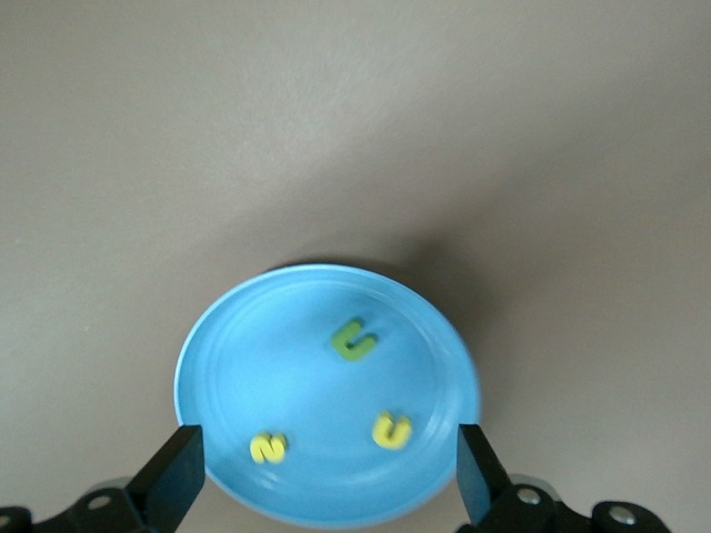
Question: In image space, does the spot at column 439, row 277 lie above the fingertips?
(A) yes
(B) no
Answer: A

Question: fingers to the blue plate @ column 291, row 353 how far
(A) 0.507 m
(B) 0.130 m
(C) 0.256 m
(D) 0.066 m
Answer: B

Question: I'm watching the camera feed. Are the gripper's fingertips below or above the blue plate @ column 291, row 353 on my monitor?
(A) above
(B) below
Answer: B

